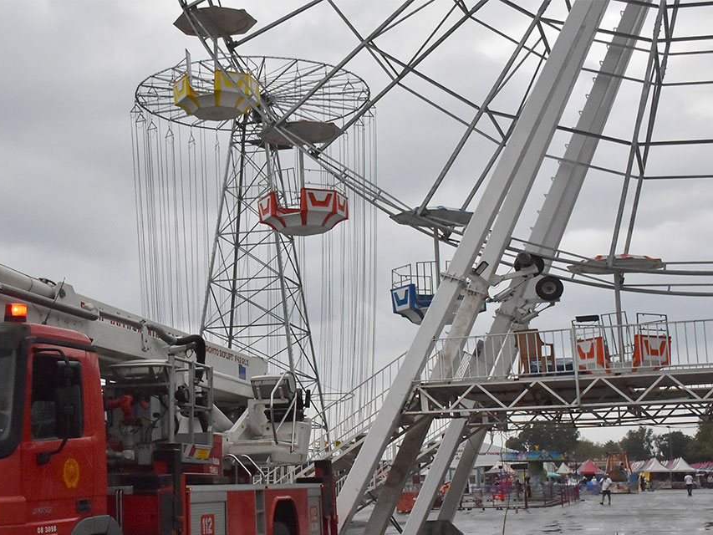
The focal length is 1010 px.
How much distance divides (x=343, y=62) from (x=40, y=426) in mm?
14603

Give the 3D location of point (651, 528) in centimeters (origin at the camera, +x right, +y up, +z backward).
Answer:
(925, -821, -3253)

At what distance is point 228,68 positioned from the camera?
30.6 metres

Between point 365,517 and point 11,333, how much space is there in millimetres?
38338

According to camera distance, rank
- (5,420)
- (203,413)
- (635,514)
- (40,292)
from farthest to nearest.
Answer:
1. (635,514)
2. (203,413)
3. (40,292)
4. (5,420)

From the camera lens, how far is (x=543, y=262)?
21612 millimetres

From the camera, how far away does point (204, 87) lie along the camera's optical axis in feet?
99.3

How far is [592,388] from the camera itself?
20045 mm

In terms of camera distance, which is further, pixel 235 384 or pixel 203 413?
pixel 235 384

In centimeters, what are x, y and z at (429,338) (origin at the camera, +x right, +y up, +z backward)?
(138, -135, -1944)

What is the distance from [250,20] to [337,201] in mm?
14396

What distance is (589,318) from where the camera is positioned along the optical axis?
20.0m

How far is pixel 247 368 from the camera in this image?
57.4 ft

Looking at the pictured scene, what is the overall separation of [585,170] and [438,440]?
752 cm

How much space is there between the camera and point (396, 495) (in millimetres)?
20656

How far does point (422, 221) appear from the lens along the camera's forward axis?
2316 centimetres

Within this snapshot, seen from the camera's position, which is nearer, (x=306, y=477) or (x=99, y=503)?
(x=99, y=503)

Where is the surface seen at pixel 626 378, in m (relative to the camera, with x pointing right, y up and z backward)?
(4.91, -2.02, -18.83)

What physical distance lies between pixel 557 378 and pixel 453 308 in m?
2.46

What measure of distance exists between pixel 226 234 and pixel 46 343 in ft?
106

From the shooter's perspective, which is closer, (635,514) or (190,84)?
(190,84)

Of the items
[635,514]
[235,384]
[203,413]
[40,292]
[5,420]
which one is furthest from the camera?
[635,514]

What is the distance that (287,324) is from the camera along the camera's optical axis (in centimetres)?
4000
